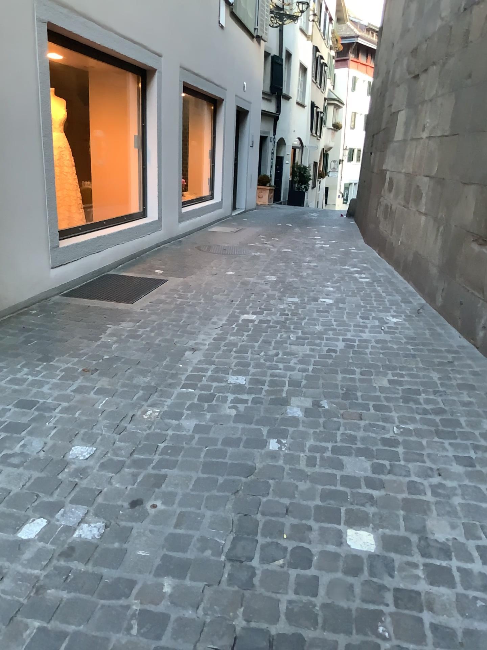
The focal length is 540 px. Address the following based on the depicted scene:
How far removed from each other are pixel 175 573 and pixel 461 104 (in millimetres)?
4109

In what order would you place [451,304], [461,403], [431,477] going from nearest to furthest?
[431,477] < [461,403] < [451,304]

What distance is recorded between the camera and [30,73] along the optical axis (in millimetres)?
3785

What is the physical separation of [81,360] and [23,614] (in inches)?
71.0

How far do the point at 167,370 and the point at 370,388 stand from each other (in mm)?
1144

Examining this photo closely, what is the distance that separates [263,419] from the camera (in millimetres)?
2584

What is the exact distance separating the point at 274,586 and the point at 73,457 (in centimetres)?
103

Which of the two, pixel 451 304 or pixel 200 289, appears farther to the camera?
pixel 200 289

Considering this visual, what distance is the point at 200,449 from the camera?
7.62 feet

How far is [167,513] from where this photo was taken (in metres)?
1.91

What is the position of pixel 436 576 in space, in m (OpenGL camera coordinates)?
(0.59, -0.78, -1.63)

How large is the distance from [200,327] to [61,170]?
177 cm

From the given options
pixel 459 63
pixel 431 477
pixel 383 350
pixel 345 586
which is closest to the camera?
pixel 345 586

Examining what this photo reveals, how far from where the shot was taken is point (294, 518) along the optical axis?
188 cm

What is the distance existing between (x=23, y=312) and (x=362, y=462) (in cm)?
285

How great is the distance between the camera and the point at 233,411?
2.66 m

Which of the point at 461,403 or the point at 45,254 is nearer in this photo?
the point at 461,403

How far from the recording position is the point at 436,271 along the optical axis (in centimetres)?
447

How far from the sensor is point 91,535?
70.6 inches

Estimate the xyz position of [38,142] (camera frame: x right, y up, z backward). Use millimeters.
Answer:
(-1466, 1258, -3865)

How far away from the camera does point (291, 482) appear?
2078 mm

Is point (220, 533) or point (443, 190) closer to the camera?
point (220, 533)

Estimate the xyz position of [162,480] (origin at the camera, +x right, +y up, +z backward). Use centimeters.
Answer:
(-31, -63, -211)
